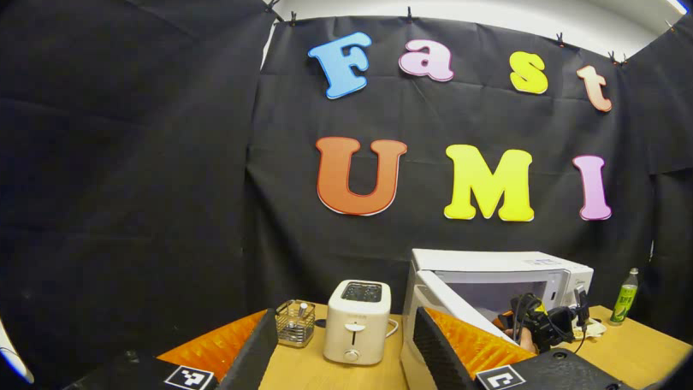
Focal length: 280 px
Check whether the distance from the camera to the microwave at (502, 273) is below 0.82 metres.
yes
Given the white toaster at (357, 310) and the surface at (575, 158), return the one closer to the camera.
the white toaster at (357, 310)
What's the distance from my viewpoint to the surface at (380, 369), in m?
approximately 0.430 metres
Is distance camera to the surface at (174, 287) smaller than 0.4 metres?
no
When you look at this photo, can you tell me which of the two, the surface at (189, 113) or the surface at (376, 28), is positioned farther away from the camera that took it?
the surface at (376, 28)
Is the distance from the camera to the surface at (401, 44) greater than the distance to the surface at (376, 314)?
yes
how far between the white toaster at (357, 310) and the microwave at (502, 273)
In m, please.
approximately 0.281 metres
